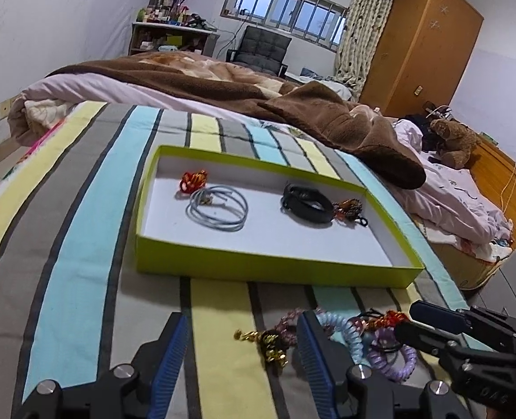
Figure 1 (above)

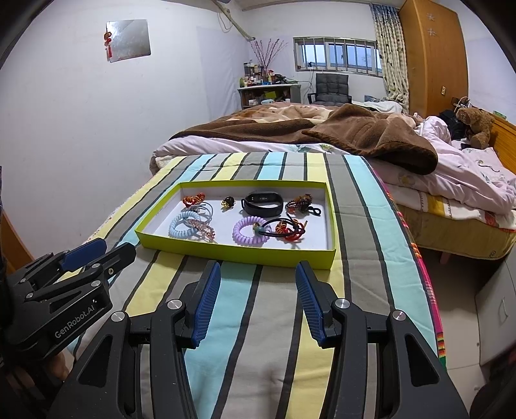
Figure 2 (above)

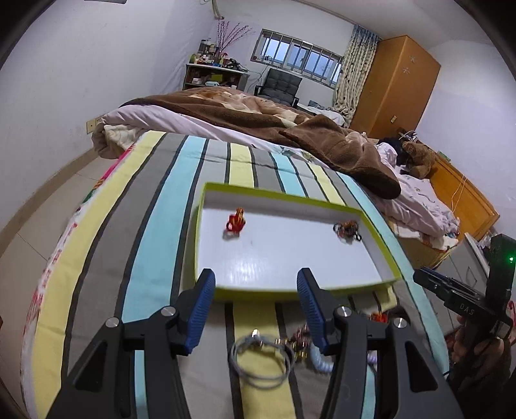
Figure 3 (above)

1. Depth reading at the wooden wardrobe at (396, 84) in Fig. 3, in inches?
The range from the camera to the wooden wardrobe at (396, 84) in Fig. 3 is 50.5 in.
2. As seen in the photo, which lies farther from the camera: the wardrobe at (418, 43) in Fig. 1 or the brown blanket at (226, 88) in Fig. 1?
Given the wardrobe at (418, 43) in Fig. 1 and the brown blanket at (226, 88) in Fig. 1, the farther one from the lens is the wardrobe.
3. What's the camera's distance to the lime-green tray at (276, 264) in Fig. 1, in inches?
The depth of the lime-green tray at (276, 264) in Fig. 1 is 7.6 in.
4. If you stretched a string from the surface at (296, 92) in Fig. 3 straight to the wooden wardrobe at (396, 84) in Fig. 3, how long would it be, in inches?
distance from the surface at (296, 92) in Fig. 3 to the wooden wardrobe at (396, 84) in Fig. 3 is roughly 50.3 in
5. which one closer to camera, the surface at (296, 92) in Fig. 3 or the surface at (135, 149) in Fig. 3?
In the depth comparison of the surface at (296, 92) in Fig. 3 and the surface at (135, 149) in Fig. 3, the closer one is the surface at (135, 149) in Fig. 3.
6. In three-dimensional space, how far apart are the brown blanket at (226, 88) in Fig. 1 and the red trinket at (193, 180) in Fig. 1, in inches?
The direct distance between the brown blanket at (226, 88) in Fig. 1 and the red trinket at (193, 180) in Fig. 1 works out to 25.8 in.
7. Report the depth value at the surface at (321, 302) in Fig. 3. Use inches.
The surface at (321, 302) in Fig. 3 appears at a camera distance of 3.2 in.
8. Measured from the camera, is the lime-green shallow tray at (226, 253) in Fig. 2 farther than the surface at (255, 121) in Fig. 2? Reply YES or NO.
NO
